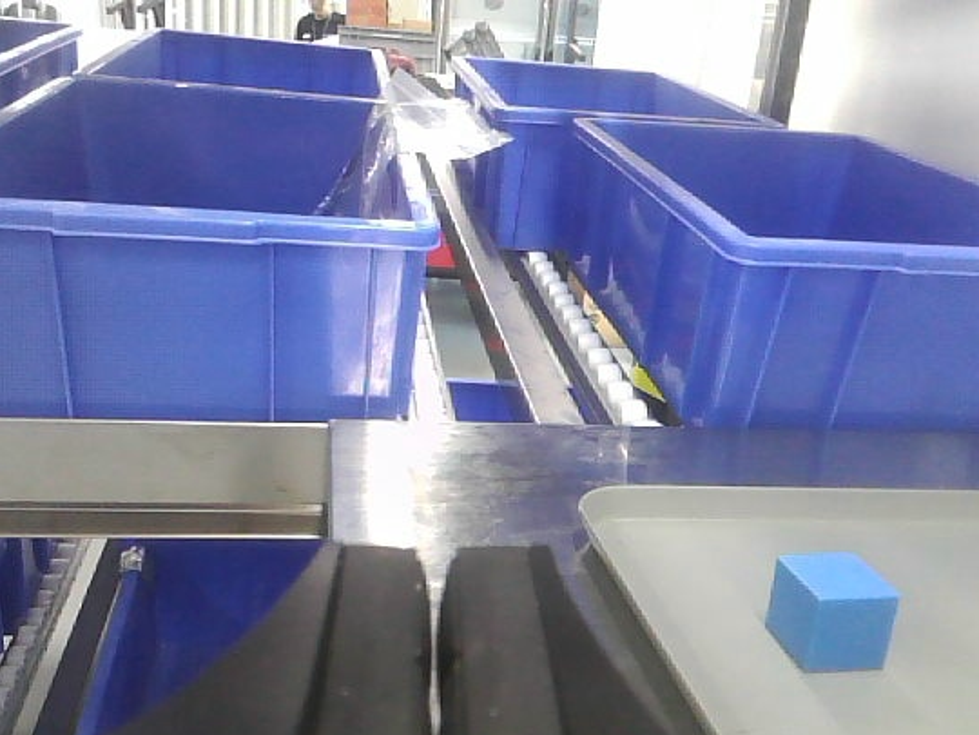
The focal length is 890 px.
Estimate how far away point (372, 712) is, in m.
0.08
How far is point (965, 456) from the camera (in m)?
0.62
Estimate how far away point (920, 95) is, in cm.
111.8
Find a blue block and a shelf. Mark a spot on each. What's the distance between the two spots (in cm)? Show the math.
Blue block: at (831, 612), depth ≈ 35.8 cm
Shelf: at (89, 476), depth ≈ 62.4 cm
Gap across the image ≈ 39.1 cm
Depth gap = 62.4 - 35.8 = 26.6 cm
Total distance = √(gap across the image² + depth gap²) = √(39.1² + 26.6²) = 47.3 cm
